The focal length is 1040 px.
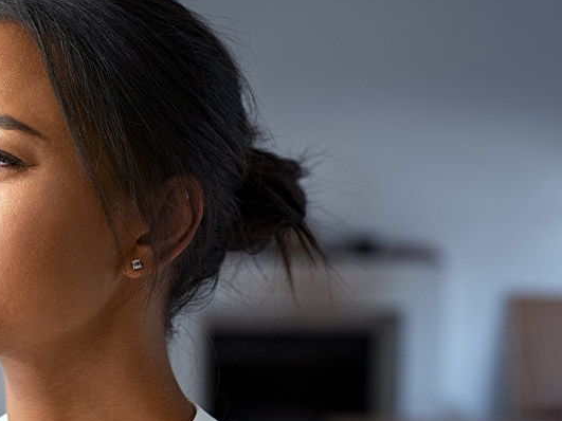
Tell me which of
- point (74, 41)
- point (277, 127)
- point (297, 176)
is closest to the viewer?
point (74, 41)

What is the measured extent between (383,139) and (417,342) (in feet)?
3.57

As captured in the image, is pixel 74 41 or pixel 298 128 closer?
pixel 74 41

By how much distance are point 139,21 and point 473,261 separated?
498 cm

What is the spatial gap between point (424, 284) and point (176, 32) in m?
4.65

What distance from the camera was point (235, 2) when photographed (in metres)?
5.31

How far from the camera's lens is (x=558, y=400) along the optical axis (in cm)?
560

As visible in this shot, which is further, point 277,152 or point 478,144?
point 478,144

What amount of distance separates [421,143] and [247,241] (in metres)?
4.63

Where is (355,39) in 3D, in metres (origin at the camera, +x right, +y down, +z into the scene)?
(0.39, -0.90, 5.54)

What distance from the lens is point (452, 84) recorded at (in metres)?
5.70

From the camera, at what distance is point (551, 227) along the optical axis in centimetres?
589

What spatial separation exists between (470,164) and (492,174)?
0.45ft

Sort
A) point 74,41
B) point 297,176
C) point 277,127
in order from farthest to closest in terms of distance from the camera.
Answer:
point 277,127
point 297,176
point 74,41

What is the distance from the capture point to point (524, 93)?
5.81 metres

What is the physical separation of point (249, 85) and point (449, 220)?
469cm

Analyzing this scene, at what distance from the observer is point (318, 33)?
5.46 meters

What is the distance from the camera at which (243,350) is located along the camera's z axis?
17.5 feet

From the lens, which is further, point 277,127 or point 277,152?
point 277,127

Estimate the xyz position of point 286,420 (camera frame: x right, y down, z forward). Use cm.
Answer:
(3, 110, 546)

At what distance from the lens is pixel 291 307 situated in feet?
17.3

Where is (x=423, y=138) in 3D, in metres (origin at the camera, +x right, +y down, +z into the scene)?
(0.77, -0.39, 5.67)

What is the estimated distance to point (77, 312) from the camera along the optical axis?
90 centimetres
